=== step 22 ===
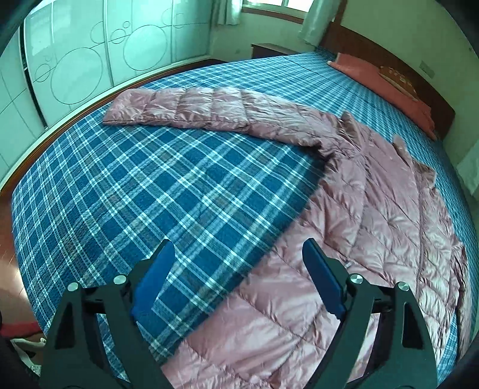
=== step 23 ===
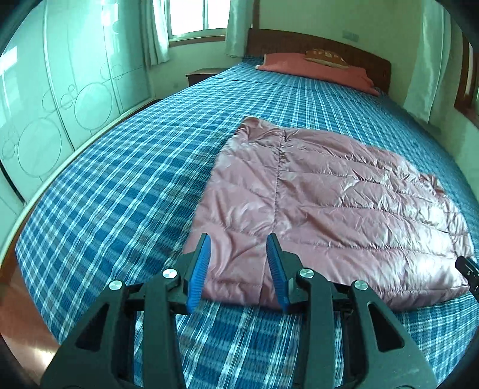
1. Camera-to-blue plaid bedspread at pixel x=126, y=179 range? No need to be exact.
0.29 metres
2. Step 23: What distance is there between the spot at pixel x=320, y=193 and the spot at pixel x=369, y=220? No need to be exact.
0.07 metres
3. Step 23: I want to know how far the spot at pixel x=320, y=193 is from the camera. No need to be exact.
0.20 metres
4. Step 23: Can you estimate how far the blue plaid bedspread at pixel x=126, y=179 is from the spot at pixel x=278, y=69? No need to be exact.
1.22 metres
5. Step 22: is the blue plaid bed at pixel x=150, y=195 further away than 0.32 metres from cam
No
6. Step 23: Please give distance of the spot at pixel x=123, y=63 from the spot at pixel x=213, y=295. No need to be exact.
2.22 metres
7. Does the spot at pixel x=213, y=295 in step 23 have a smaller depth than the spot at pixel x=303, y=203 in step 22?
Yes
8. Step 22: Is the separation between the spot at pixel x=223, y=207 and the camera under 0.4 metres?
Yes
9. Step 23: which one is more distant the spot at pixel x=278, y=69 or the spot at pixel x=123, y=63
The spot at pixel x=123, y=63
